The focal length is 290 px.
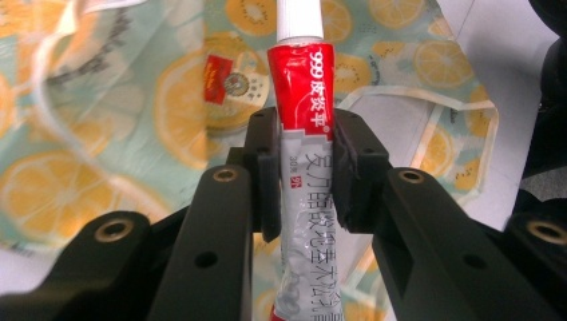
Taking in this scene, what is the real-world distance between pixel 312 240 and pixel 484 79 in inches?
11.25

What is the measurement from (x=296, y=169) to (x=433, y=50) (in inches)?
8.87

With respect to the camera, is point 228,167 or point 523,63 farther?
point 523,63

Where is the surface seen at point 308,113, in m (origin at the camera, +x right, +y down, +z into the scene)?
(0.007, -0.014, 0.085)

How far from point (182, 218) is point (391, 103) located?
221mm

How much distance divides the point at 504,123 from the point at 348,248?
20.1 centimetres

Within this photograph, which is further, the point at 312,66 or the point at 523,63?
the point at 523,63

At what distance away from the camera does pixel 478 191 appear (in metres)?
0.219

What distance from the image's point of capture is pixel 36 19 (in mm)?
182

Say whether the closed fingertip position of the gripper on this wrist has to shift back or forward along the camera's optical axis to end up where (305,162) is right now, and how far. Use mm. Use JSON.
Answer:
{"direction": "back", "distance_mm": 20}

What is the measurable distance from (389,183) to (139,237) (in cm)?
6.2

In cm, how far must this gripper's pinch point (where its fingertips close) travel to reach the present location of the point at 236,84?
11.2

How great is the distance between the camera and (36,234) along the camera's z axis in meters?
0.136

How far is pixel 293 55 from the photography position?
8.3cm

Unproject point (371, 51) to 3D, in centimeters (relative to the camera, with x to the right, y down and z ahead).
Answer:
(7.7, -9.6, 25.5)

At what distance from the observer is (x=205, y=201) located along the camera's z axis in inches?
2.76

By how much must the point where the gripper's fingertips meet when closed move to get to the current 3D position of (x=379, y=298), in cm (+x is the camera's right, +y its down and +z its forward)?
(6.2, 10.1, 9.3)

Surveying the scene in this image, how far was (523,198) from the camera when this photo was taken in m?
0.280

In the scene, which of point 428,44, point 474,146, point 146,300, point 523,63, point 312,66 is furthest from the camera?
point 523,63

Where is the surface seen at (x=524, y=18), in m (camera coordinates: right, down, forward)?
(0.262, -0.155, 0.314)

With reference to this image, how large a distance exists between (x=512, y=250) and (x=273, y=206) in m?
0.059

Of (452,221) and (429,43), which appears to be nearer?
(452,221)

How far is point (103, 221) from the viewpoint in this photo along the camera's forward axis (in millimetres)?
65

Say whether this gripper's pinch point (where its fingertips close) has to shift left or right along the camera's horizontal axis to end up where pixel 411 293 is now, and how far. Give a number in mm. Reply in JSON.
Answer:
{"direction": "right", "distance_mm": 24}

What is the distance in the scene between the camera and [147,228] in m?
0.064

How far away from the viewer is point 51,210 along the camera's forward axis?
0.135m

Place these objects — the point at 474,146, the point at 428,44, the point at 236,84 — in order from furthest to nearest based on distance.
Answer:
1. the point at 428,44
2. the point at 474,146
3. the point at 236,84
